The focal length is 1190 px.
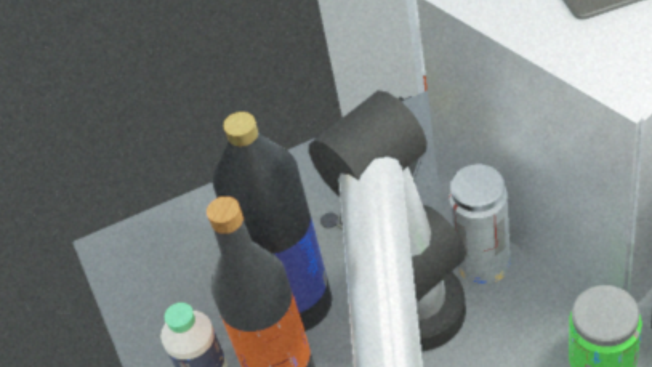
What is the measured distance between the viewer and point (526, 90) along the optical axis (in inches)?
46.21

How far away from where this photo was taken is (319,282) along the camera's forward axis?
133.3 cm

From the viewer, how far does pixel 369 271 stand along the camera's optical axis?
3.579ft

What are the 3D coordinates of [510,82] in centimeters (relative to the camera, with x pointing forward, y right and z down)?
(118.7, 18.5, -10.2)

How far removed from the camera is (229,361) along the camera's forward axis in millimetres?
1360

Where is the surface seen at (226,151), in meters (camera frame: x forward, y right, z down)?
(1.186, -0.097, -0.031)

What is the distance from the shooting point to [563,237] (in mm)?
1303

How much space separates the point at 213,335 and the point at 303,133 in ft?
4.800

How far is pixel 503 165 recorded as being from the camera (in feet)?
4.276

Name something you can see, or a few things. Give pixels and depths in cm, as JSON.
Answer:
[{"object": "bottle", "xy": [274, 212], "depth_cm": 120.3}]

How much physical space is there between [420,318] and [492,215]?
0.143m

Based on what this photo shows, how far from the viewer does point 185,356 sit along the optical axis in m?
1.288

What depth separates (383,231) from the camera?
1108mm

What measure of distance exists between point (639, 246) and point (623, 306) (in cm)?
6.9
